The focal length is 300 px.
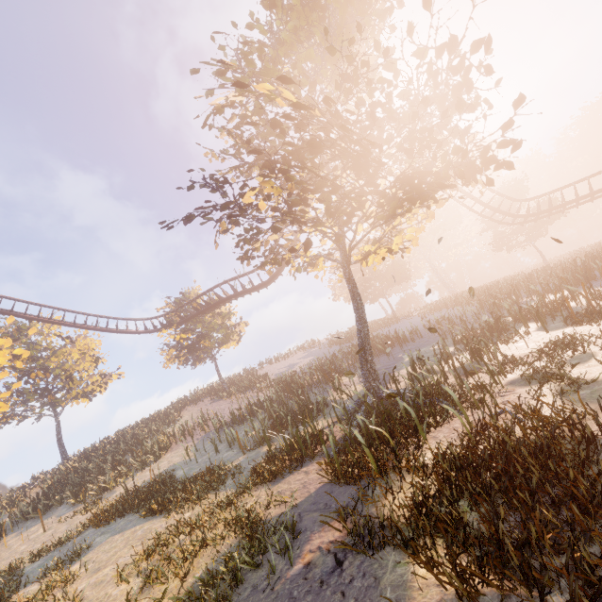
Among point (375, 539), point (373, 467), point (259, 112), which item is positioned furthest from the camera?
point (259, 112)

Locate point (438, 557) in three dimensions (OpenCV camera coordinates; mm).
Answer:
(1634, 3057, 3598)

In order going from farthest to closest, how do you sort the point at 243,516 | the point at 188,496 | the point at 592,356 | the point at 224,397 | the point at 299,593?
the point at 224,397, the point at 188,496, the point at 592,356, the point at 243,516, the point at 299,593

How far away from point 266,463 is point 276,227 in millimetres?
7667

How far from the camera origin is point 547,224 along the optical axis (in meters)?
34.5

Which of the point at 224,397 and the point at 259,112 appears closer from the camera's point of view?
the point at 259,112

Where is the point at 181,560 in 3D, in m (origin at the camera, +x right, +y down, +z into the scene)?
(-2.35, 5.11, 5.92)

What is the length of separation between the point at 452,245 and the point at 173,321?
50667 millimetres

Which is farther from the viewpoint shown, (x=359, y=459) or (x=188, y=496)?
(x=188, y=496)

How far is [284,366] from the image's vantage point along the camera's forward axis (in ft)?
122

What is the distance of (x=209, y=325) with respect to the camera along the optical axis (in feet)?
101

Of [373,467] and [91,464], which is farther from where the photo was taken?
[91,464]

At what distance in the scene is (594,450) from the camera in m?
4.19

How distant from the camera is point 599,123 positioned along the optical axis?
203ft

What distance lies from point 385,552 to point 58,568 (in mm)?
10257

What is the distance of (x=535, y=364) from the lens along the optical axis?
8894 mm

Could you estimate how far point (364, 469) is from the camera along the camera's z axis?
693 cm

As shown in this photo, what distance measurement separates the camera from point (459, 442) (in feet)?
19.0

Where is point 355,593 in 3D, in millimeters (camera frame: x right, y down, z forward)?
(665, 3608, 3712)

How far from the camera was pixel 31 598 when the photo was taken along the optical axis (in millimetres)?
7423

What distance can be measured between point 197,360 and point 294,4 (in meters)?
31.1

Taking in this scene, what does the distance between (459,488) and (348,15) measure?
1432cm

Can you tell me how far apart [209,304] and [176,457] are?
14052 millimetres
